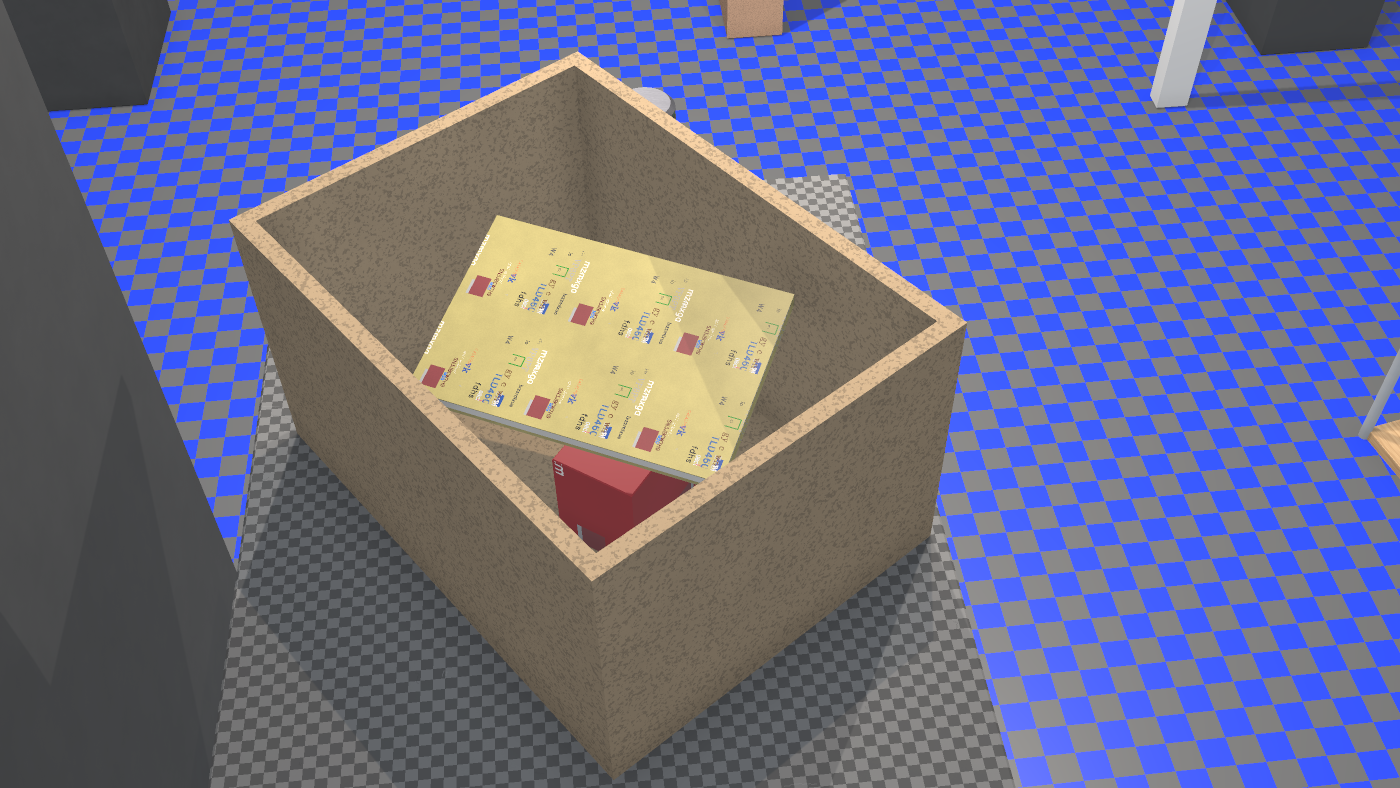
As the crow flies, the book at x=606, y=349 to pixel x=326, y=236 is twenty-three centimetres.
The z-distance from the camera to pixel x=326, y=236 is one hundred four centimetres.
The photo places the book at x=606, y=349 at a depth of ninety-eight centimetres.
Given pixel x=362, y=481 and pixel x=626, y=74, the farther one from the lens is pixel x=626, y=74.
The Euclidean distance from pixel x=626, y=74 to pixel x=1114, y=164 measures ninety-eight centimetres.
Pixel x=825, y=326 has a depth from the camera of one hundred two centimetres.
When pixel x=482, y=694 and pixel x=928, y=278 are compared by camera distance, the farther is pixel x=928, y=278.
